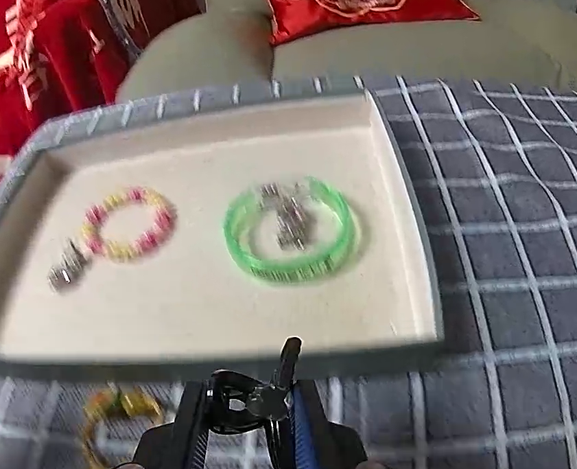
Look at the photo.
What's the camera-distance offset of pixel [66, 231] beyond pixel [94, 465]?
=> 4.8 inches
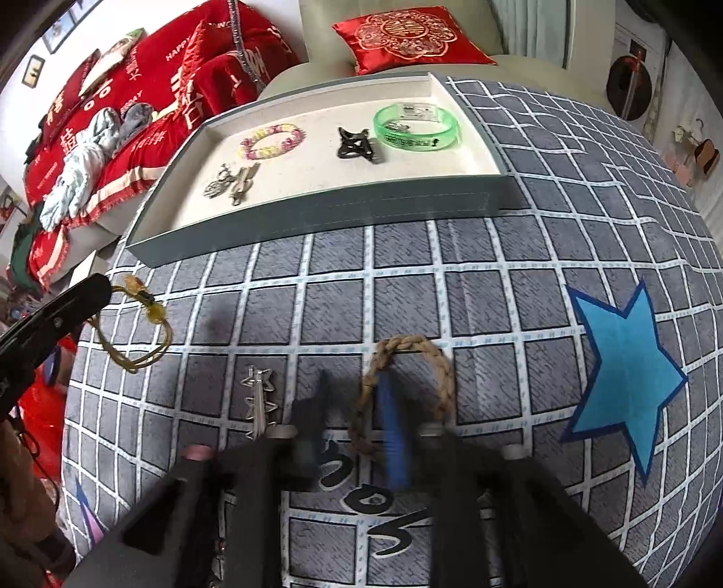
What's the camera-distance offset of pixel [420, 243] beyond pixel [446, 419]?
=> 1.7 inches
